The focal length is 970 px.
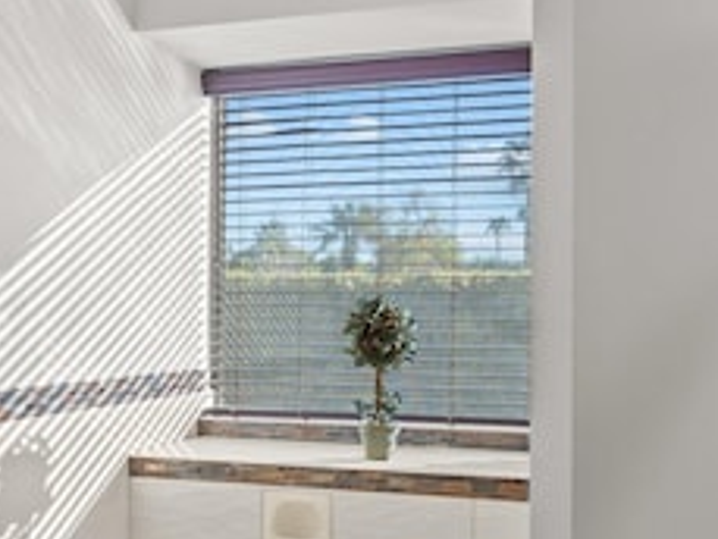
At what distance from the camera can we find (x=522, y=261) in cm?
290

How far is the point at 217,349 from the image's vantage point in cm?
327

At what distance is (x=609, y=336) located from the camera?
819 millimetres

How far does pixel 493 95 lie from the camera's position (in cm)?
301

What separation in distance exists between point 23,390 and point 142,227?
722mm

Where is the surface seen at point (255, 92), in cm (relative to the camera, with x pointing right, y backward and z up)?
(-34, -323, 58)

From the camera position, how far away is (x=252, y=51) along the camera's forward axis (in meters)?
3.06

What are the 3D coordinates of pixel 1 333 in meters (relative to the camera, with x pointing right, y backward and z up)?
(-0.84, -2.29, -0.15)

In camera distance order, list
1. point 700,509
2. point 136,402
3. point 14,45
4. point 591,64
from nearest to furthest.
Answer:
point 591,64
point 700,509
point 14,45
point 136,402

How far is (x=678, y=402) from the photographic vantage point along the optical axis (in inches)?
38.9

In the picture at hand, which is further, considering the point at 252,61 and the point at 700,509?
the point at 252,61

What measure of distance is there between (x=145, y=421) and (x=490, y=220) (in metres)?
1.21

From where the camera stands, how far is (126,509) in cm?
277

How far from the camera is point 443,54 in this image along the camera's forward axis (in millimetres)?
3036

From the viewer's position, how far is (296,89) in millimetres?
3192

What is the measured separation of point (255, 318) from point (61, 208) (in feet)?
2.89

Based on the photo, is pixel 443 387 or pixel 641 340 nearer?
pixel 641 340

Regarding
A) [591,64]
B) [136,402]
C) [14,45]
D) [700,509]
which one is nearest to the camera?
[591,64]

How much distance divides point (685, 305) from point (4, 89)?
1.82 metres

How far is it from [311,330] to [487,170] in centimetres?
76

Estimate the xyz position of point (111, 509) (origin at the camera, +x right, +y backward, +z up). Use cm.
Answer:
(-69, -269, -67)

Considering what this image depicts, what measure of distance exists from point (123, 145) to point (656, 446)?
7.17ft
